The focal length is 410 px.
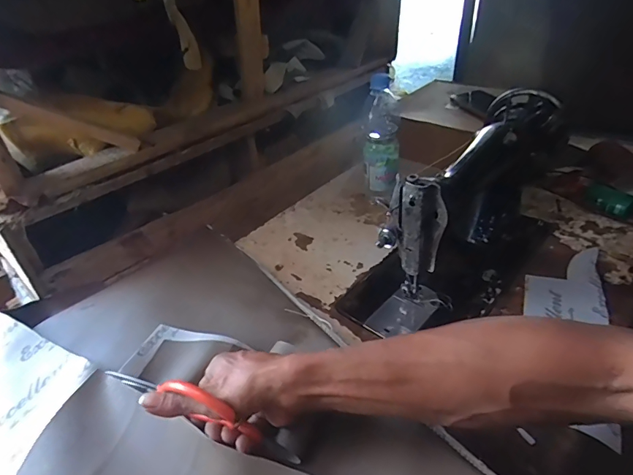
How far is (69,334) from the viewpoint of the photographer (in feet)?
1.79

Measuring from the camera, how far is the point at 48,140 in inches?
29.13

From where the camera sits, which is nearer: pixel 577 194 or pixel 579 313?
pixel 579 313

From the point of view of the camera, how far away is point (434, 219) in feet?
1.65

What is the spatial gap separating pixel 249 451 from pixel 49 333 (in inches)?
13.87

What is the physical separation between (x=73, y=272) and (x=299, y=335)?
0.44 meters

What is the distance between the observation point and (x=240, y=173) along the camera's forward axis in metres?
0.94

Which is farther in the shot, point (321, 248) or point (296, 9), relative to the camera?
point (296, 9)

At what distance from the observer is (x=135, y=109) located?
2.552 feet

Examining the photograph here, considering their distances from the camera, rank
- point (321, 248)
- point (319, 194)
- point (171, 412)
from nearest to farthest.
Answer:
point (171, 412)
point (321, 248)
point (319, 194)

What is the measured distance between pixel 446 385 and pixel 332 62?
967mm

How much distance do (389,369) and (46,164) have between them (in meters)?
0.76

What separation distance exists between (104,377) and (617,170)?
88.8 cm

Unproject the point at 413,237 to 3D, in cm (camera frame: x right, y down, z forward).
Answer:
(12.3, 0.0, 52.3)

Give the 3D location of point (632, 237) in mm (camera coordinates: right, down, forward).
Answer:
(505, -1, 659)

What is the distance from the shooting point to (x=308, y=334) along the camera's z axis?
0.50 m

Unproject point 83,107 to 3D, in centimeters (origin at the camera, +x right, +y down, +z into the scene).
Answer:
(-41.0, -23.0, 72.5)

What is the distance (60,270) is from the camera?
26.96 inches

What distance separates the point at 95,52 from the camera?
834mm

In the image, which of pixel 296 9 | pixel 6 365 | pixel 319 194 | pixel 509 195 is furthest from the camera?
pixel 296 9

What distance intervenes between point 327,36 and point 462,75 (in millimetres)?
611

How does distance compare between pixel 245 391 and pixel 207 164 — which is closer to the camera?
pixel 245 391

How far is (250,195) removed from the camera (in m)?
1.03
